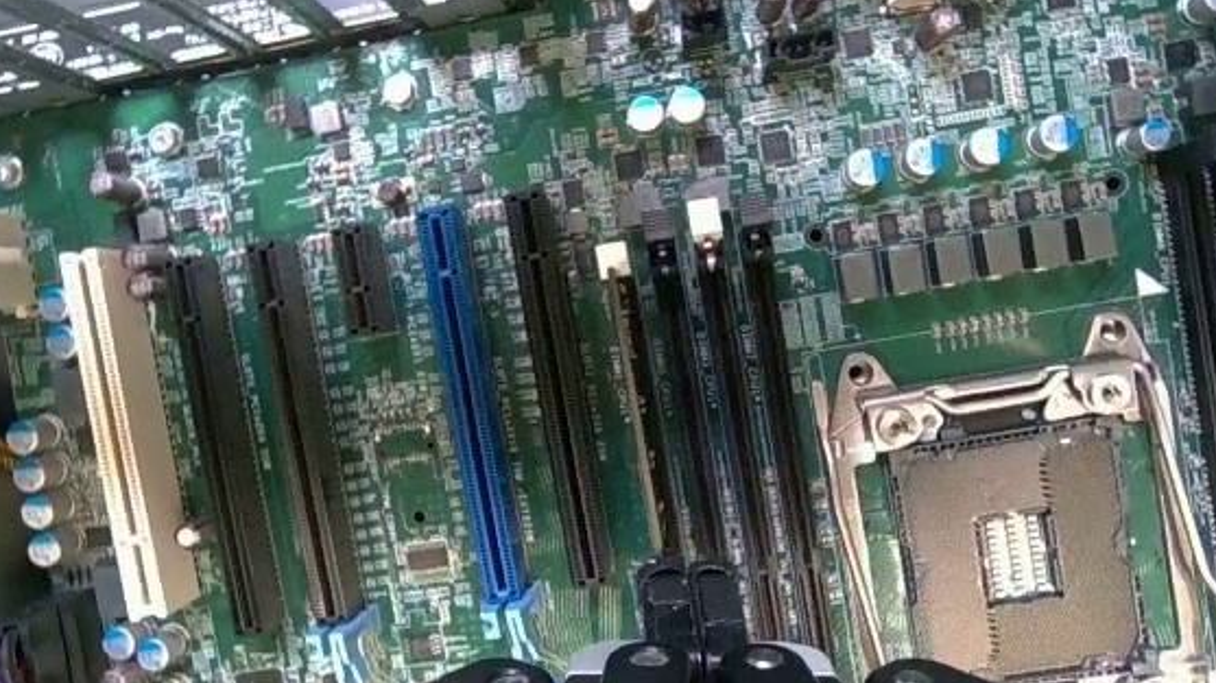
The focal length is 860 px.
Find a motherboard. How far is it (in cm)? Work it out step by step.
Pixel: (778, 278)
Edges: (36, 313), (1182, 297)
Apparent span = sqrt((1182 - 36)^2 + (313 - 297)^2) = 1146 px
Actual span ≈ 26.3 cm
Depth = focal length * actual span / apparent span = 860 * 26.3 / 1146 = 19.7 cm
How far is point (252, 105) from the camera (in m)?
0.203
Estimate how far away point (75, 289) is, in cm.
19.1
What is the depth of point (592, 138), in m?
0.197
